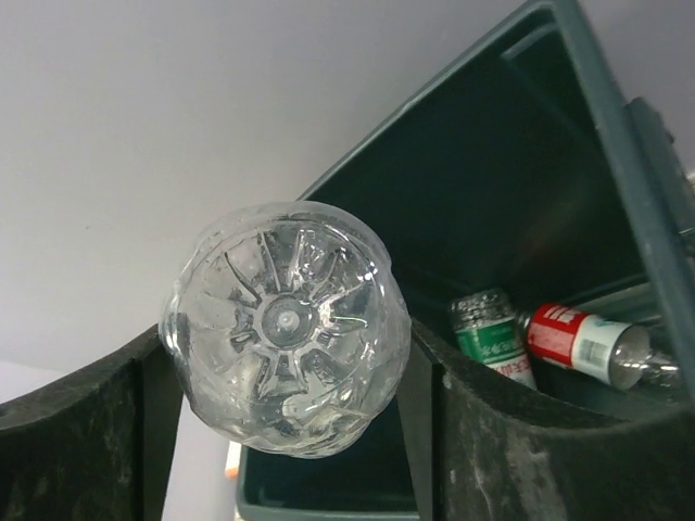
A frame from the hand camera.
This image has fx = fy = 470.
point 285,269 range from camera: 12.4 cm
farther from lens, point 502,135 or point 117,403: point 502,135
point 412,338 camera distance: 12.4 cm
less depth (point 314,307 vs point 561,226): point 314,307
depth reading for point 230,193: 51.5 cm
